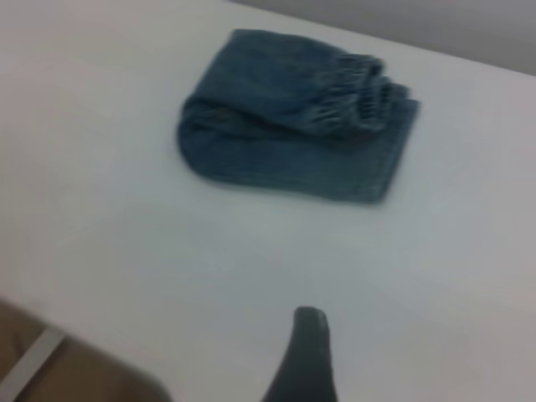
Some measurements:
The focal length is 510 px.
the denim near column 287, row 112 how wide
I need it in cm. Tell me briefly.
Roughly 27 centimeters.
